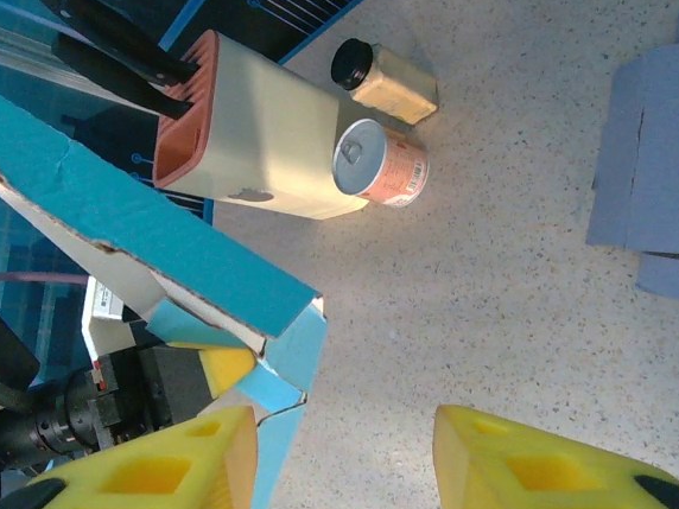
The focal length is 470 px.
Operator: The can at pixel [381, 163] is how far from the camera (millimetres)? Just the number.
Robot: 421
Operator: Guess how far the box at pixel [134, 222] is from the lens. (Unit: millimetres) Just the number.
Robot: 119
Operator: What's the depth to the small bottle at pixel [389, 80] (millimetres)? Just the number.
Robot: 414
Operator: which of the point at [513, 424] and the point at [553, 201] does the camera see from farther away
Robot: point at [553, 201]
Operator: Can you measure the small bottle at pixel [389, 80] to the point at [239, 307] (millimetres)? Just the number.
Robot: 347
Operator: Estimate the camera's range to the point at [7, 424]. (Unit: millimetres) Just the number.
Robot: 316
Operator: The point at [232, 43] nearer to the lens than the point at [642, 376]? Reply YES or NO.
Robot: NO
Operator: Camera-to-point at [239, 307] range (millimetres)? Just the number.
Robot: 120
